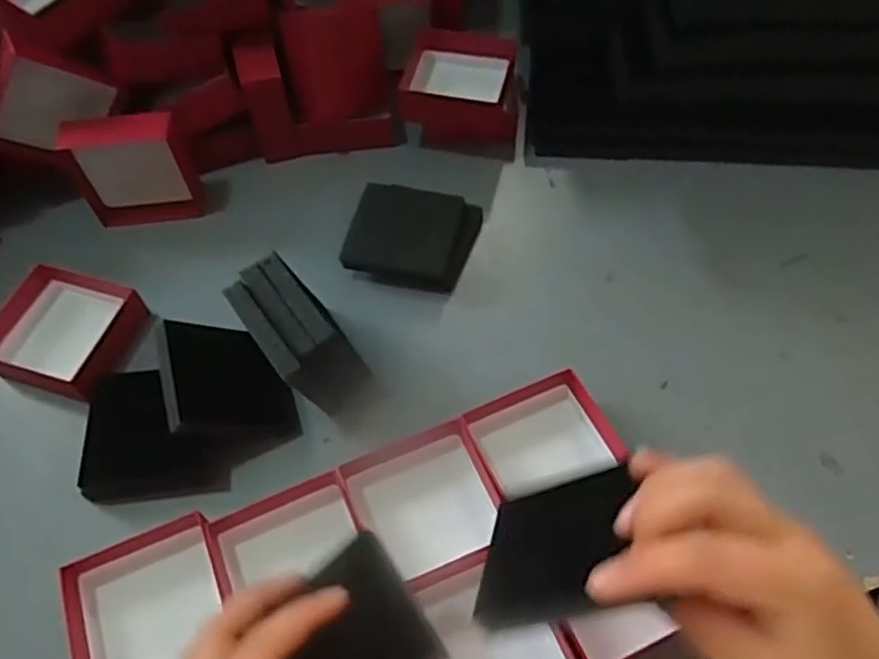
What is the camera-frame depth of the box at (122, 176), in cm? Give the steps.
Edge pixels: (66, 169), (195, 169)
Physical size across the view ≈ 10.7 cm
Size in pixels = 195 − 66 = 129 px
Focal length ≈ 670 px
Distance = focal length × physical size ÷ size in pixels = 670 × 10.7 ÷ 129 = 55.6 cm
